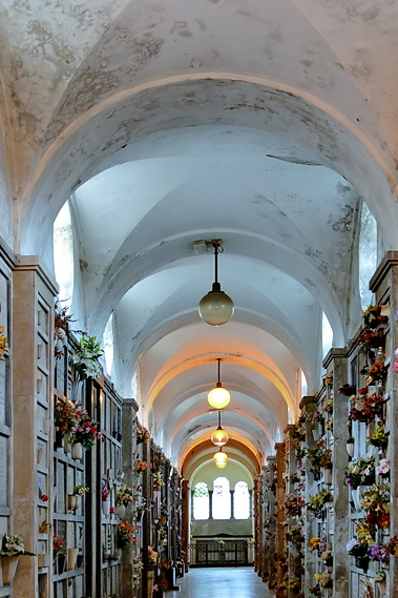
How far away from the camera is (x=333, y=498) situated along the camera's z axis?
39.1 feet

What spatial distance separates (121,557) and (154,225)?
19.4ft

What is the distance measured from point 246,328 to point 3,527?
1326 centimetres

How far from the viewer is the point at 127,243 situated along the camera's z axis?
11712mm

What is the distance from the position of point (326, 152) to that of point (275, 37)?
1661mm

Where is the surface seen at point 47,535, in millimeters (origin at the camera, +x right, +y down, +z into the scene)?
(-1374, 2137, 8018)

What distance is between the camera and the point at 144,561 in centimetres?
1770

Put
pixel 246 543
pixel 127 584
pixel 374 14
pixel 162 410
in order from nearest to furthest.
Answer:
pixel 374 14
pixel 127 584
pixel 162 410
pixel 246 543

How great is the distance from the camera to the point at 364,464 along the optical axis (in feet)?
29.0

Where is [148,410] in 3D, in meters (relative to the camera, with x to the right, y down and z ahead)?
(-1.18, 2.60, 21.04)

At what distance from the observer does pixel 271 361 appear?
827 inches

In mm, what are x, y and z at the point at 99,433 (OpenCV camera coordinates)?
(-1343, 1807, 12072)

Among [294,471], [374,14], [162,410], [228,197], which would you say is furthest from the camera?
[162,410]

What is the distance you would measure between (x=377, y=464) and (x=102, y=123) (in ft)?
13.0

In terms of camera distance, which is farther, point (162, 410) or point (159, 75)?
point (162, 410)

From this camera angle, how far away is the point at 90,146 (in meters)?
8.51

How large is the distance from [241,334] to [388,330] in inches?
487

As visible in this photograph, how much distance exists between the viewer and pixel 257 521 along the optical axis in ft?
112

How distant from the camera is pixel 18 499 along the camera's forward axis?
7.36 metres

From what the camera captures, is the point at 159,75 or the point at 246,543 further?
the point at 246,543

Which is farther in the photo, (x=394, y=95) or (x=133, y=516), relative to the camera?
(x=133, y=516)

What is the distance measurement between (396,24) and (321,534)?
836cm

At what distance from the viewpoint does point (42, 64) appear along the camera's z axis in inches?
292
